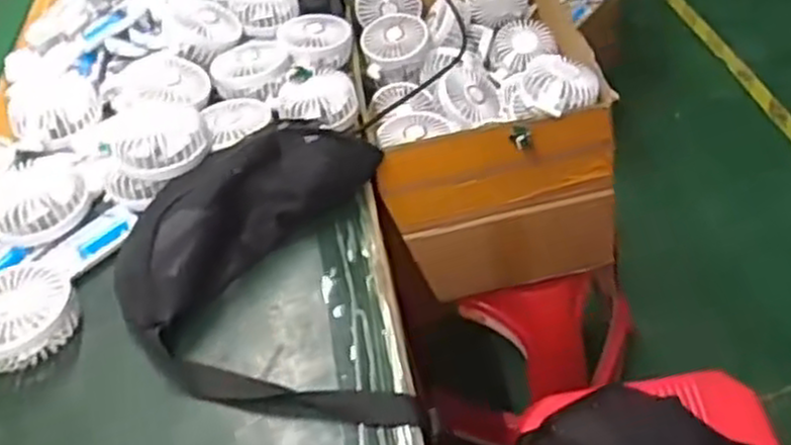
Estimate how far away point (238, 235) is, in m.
0.611
